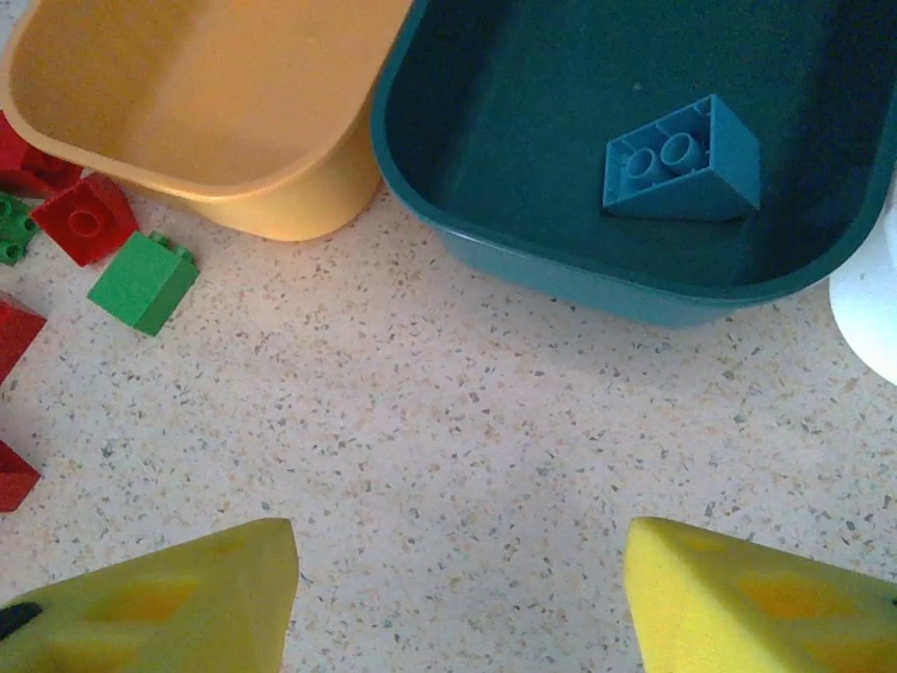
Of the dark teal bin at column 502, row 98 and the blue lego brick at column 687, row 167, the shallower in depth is the blue lego brick.
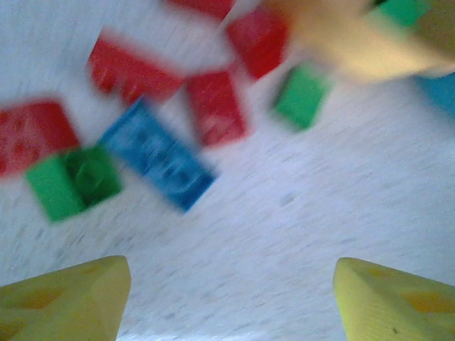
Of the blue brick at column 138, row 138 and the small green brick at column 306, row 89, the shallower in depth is the blue brick.
